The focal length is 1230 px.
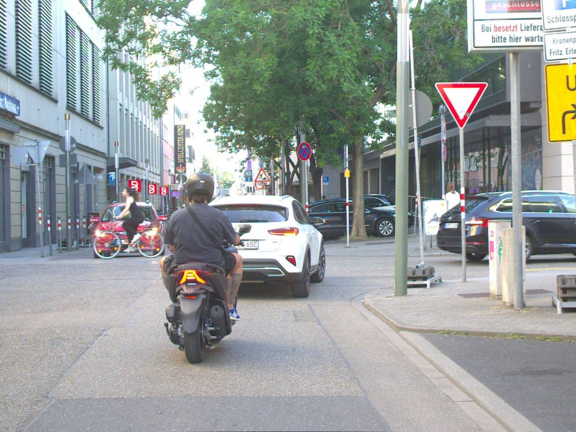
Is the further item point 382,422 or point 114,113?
point 114,113

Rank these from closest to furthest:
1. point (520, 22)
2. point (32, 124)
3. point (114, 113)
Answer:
1. point (520, 22)
2. point (32, 124)
3. point (114, 113)

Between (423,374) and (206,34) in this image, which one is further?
(206,34)

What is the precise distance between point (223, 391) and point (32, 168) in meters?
32.7

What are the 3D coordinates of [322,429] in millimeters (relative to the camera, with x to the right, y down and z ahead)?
(225, 1392, 8114)

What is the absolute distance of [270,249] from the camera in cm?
1725

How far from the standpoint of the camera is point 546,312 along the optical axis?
14.5m

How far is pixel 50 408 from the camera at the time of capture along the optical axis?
903 cm

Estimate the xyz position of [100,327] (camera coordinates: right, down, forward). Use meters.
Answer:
(-2.11, 1.25, 13.91)

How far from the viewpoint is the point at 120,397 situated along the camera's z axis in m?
9.45

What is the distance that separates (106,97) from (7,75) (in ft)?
88.6

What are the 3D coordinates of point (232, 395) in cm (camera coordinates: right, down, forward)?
(-43, 137, 945)

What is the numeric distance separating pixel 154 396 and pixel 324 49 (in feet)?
79.9

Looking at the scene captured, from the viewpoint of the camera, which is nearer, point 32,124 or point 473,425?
point 473,425

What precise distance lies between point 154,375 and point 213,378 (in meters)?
0.52

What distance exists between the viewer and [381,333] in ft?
45.1

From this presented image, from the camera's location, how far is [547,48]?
46.0ft

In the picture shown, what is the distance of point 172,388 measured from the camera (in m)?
9.73

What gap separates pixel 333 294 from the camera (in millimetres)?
18738

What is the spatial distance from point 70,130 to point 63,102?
2.21 meters

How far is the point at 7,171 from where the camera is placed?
1536 inches

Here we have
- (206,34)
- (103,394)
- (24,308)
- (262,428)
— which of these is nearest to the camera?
(262,428)

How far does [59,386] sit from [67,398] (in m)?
0.55
